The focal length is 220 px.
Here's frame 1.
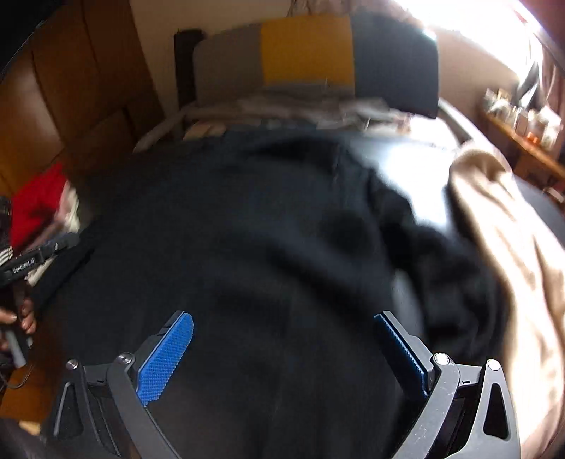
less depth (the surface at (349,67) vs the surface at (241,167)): The surface at (241,167).
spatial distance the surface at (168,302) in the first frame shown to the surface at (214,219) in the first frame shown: 11.7 centimetres.
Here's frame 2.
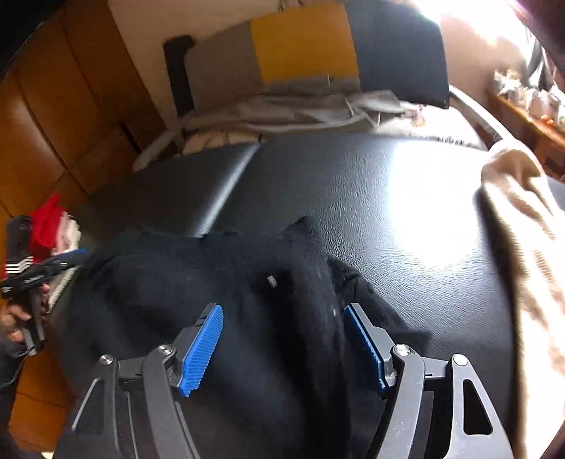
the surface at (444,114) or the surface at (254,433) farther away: The surface at (444,114).
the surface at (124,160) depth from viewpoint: 96.1 centimetres.
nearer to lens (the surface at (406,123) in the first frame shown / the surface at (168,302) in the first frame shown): The surface at (168,302) in the first frame shown.
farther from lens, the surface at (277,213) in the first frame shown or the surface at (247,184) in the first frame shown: The surface at (247,184) in the first frame shown.
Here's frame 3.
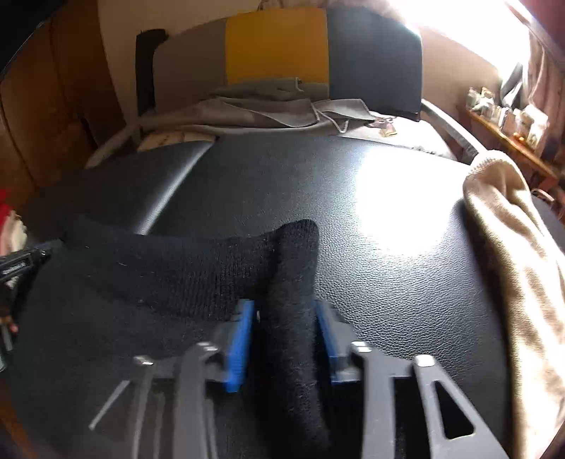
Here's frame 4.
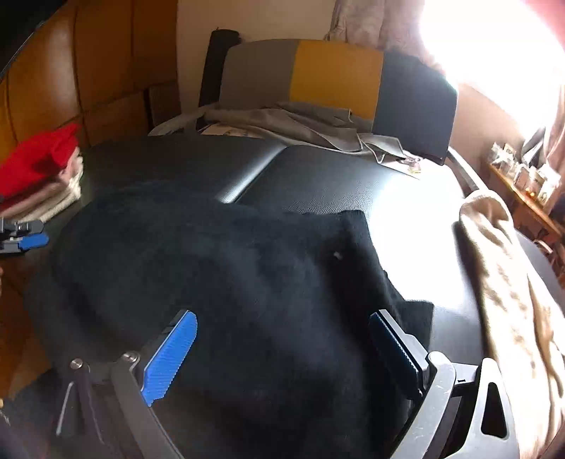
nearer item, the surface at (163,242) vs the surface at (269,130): The surface at (163,242).
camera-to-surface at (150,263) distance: 20.7 centimetres.
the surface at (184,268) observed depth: 20.4 centimetres.
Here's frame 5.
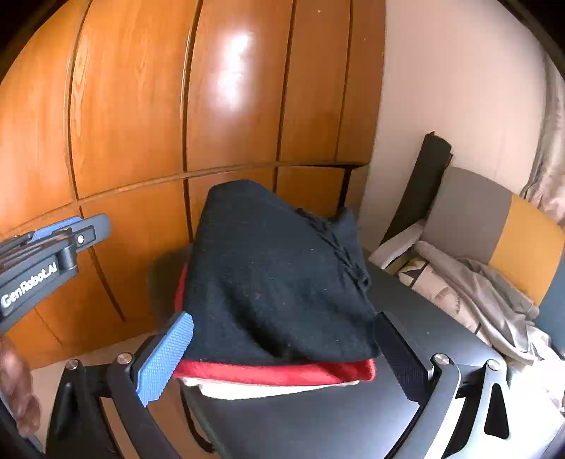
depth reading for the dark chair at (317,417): 24.9 centimetres.
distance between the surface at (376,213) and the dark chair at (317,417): 133.1 centimetres.
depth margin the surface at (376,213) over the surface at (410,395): 128.8 centimetres.
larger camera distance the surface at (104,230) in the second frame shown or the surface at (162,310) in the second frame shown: The surface at (104,230) in the second frame shown.
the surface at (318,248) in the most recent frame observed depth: 24.0 centimetres.
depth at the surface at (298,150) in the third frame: 29.0 centimetres.
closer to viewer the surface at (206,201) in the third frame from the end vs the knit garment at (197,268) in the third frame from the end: The knit garment at (197,268) in the third frame from the end.
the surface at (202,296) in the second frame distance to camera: 17.7 centimetres.
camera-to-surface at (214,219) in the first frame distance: 26.9 centimetres.
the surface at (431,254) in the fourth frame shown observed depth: 24.9 centimetres.
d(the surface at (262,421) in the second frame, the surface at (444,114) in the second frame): 81.1 centimetres.
